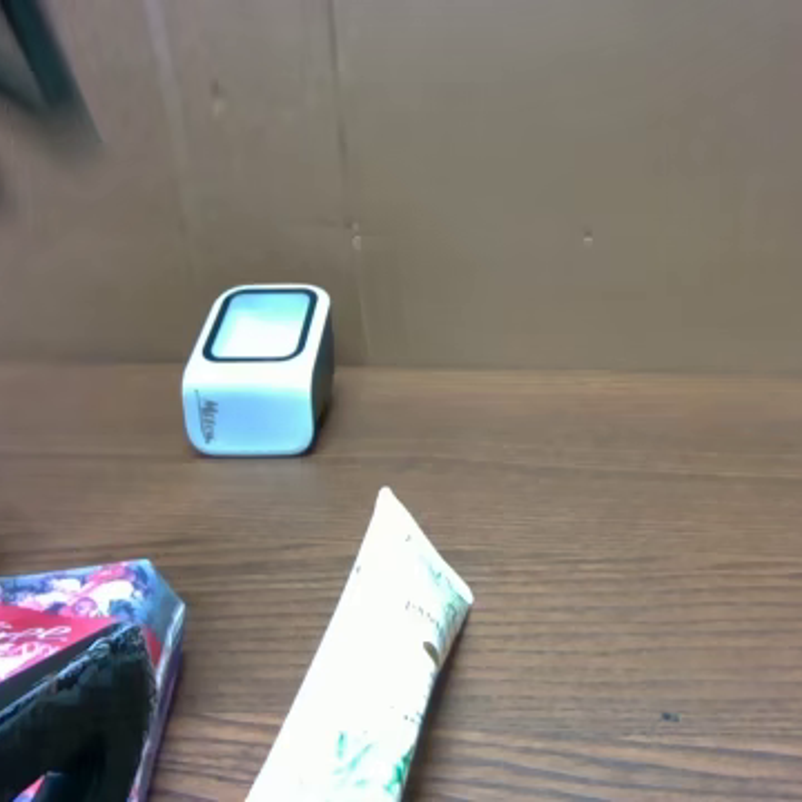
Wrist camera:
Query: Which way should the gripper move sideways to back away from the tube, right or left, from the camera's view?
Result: right
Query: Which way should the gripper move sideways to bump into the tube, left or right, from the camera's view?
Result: left
